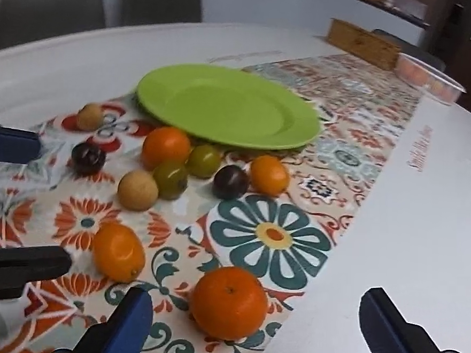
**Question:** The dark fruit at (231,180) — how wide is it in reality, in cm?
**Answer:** approx. 2.9cm

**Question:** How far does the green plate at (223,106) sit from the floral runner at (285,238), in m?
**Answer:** approx. 0.209m

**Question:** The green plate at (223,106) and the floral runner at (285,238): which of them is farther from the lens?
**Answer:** the green plate

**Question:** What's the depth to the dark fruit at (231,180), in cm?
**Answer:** approx. 25.3cm

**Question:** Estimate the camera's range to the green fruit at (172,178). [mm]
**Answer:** approx. 231mm

